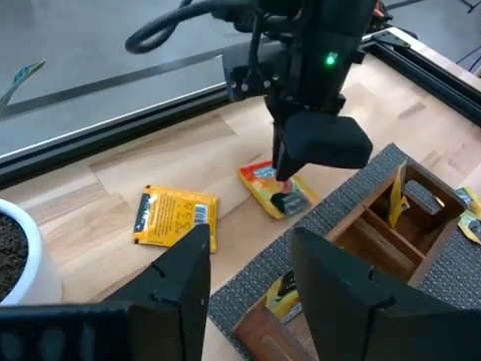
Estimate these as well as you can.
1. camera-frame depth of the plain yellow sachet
approx. 12.1 inches
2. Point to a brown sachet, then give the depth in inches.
brown sachet not visible
